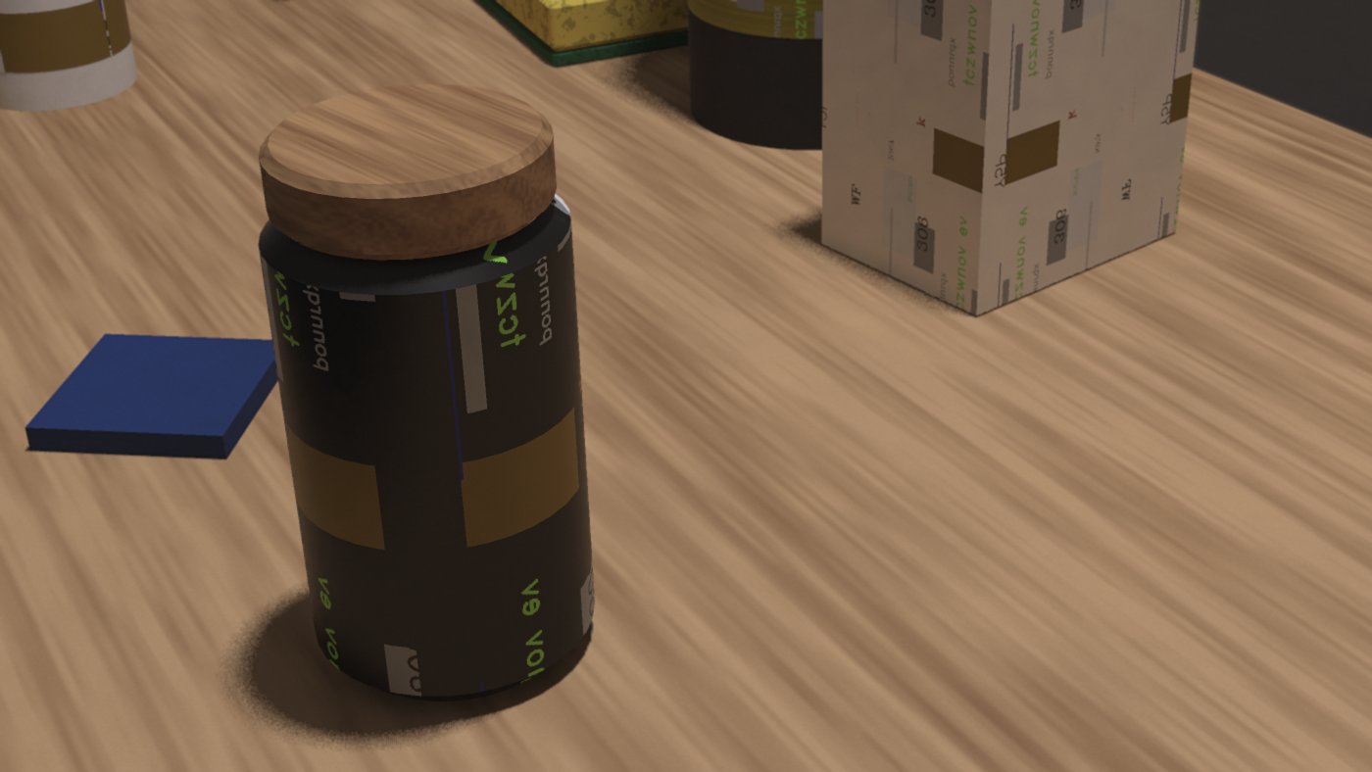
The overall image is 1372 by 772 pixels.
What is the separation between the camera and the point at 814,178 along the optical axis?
2.126ft

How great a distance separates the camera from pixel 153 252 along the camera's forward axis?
0.611 m

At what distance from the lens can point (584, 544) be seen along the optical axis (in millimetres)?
409

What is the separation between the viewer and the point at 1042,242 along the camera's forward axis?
1.841ft

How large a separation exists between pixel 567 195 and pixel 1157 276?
0.633 feet

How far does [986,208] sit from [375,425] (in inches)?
9.04

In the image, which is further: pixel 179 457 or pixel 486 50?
pixel 486 50

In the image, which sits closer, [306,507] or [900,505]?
[306,507]

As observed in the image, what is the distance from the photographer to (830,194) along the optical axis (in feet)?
1.933

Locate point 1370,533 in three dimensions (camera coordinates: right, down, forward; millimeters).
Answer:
(159, 34, 452)

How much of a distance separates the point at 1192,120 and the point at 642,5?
214 mm

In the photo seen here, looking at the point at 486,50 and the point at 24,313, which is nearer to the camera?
the point at 24,313

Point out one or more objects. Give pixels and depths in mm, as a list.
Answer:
- tile (158, 397): 512 mm

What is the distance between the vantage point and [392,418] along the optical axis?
0.367 m

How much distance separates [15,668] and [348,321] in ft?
0.416

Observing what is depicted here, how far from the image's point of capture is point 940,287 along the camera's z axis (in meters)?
0.563

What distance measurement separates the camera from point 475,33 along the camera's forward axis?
0.791m

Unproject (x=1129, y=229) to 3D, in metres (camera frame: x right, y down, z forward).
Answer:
(0.134, -0.047, 0.585)
